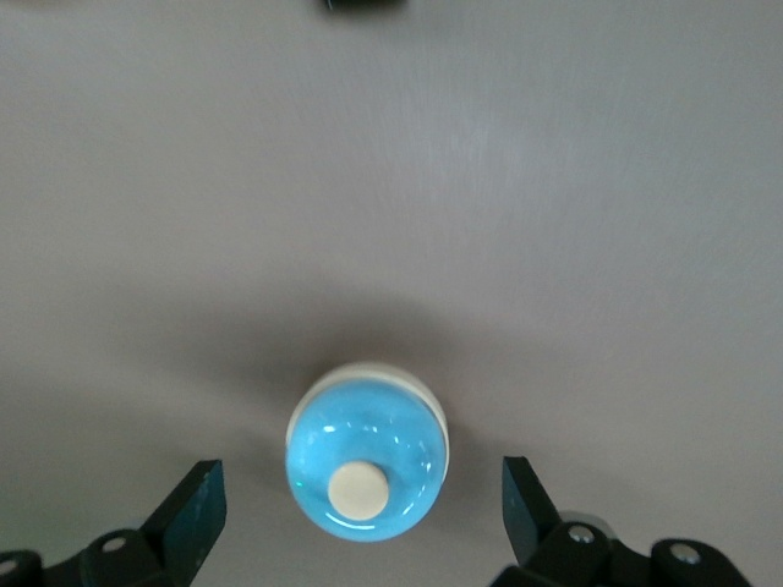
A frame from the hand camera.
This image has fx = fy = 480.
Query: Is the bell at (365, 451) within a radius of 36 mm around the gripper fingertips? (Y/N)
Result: Y.
